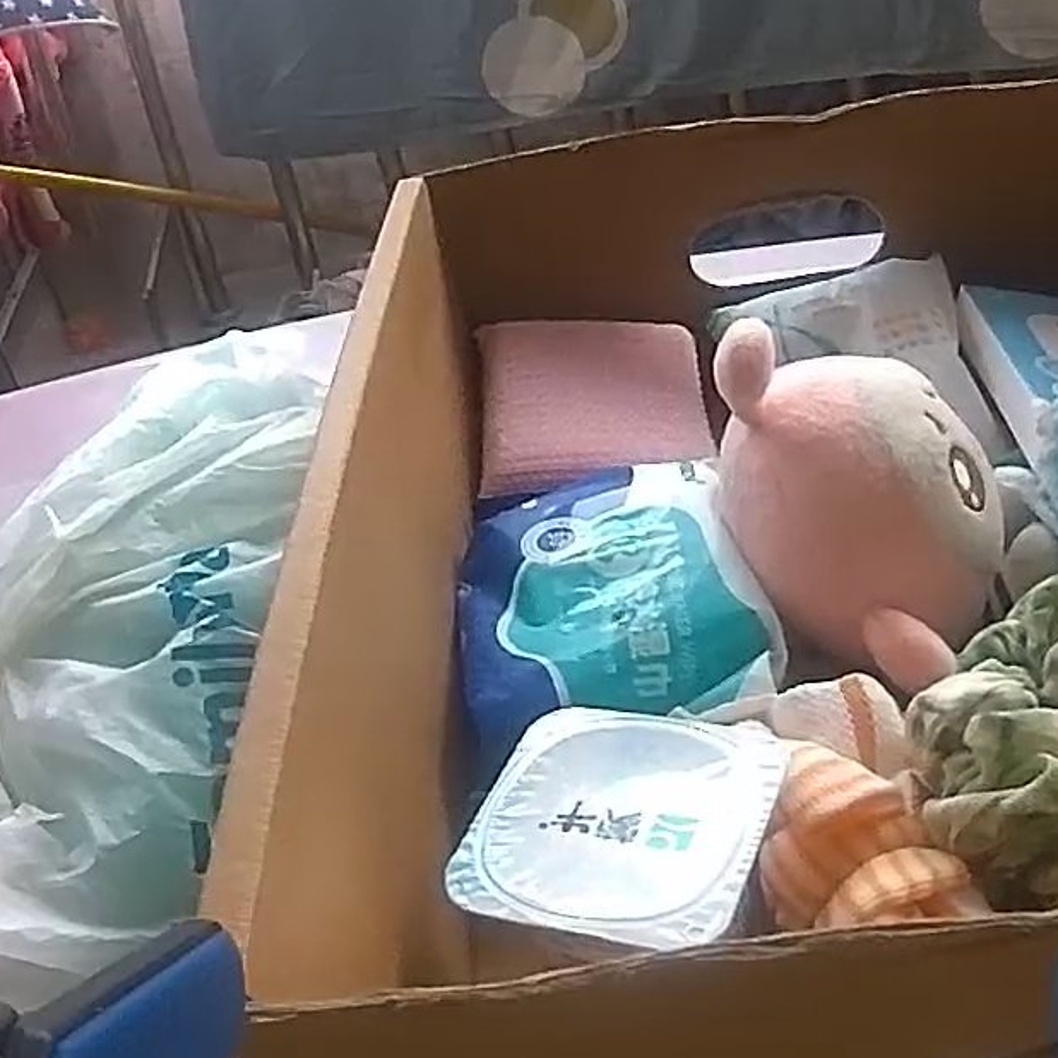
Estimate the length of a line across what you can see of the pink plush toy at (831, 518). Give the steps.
Physical size ≈ 7.7 cm
Opposite edges: (781, 617), (909, 367)
Size in pixels = √((909 − 781)² + (617 − 367)²) = 281 px
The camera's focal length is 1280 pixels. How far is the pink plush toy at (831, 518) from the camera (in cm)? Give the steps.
Distance = focal length × physical size / size in pixels = 1280 × 7.7 / 281 = 35.1 cm
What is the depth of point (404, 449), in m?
0.338
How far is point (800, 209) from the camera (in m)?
0.455
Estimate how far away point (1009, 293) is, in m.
0.464
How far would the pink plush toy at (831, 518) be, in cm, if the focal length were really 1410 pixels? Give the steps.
Distance = focal length × physical size / size in pixels = 1410 × 7.7 / 281 = 38.6 cm
